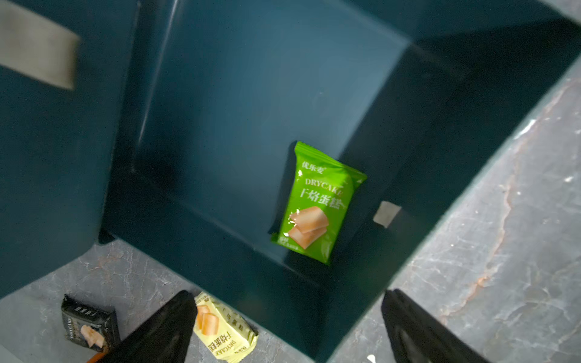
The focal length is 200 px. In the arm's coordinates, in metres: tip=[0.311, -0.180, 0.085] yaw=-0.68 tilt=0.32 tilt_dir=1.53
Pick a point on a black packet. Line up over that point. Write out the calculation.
Black packet: pixel (79, 314)
Spot straight below the gripper: (303, 237)
Error right in the picture: about -0.261 m
Error up in the picture: about -0.118 m
Picture right, in the arm's axes = (cos(yaw), sin(yaw)) = (cos(-0.68), sin(-0.68)) = (0.778, -0.629)
Picture up, in the arm's axes = (-sin(yaw), cos(yaw)) = (0.629, 0.778)
Move = error right * picture right + error up * picture up = -0.261 * (0.778, -0.629) + (-0.118) * (0.629, 0.778) = (-0.277, 0.072) m
New position = tip + move = (0.311, -0.180) + (-0.277, 0.072) = (0.034, -0.108) m
Length of the move = sqrt((-0.277)^2 + 0.072^2) = 0.286 m
Lined up before moving (within 0.02 m)? 0.286 >= 0.02, so no
